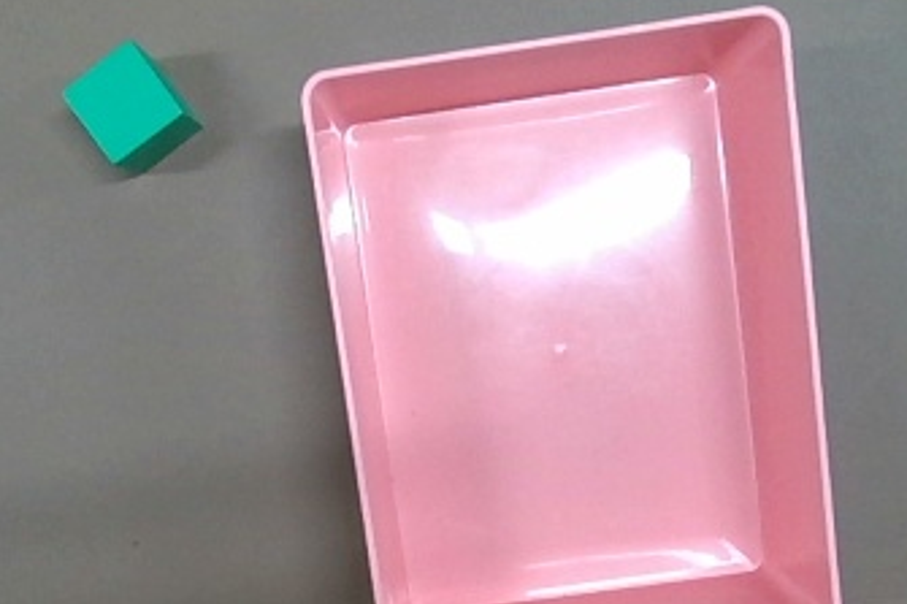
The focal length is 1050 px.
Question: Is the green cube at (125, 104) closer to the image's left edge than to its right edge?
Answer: yes

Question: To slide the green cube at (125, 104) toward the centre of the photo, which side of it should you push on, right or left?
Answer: left

